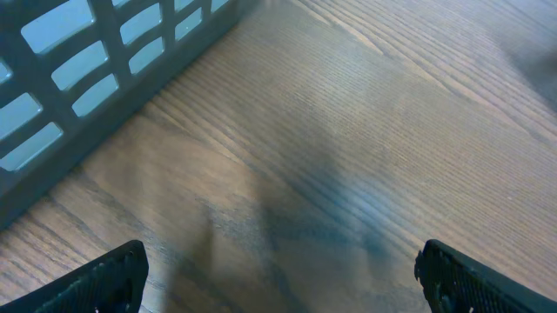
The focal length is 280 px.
point (315,130) / point (168,285) distance (cm) = 14.0
viewer distance to point (150,214) (cm) = 16.5
point (399,139) / point (509,196) distance (cm) = 10.0
camera range to point (315,130) (cm) = 21.6
point (348,61) distance from point (486,224) (cm) = 17.4
proximity winner point (399,139) vs point (168,285) = point (168,285)
less depth (point (486,224) vs point (348,61)) = point (486,224)
